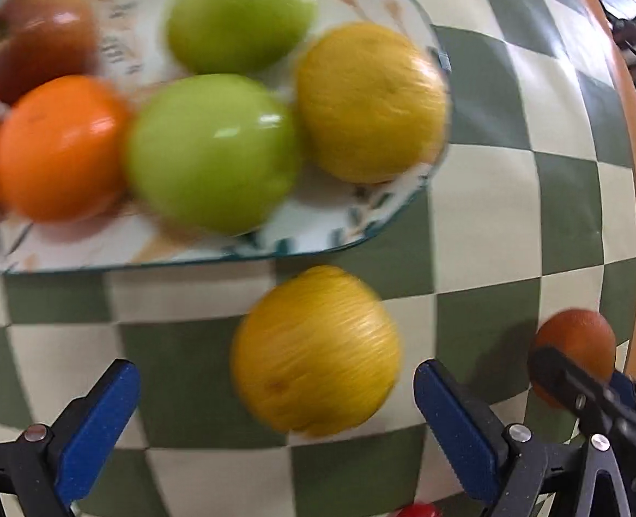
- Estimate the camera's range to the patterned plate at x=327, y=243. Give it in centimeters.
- Maybe 12.1 centimeters.
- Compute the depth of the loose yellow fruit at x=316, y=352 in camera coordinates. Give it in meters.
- Maybe 0.095 meters.
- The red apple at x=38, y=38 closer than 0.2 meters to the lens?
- yes
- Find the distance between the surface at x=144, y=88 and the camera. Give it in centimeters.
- The surface at x=144, y=88 sits about 12.4 centimeters away.
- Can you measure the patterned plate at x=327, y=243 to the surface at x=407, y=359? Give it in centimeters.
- Around 8.0 centimeters, point to point.
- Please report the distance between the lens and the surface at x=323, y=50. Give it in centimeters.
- Roughly 8.7 centimeters.
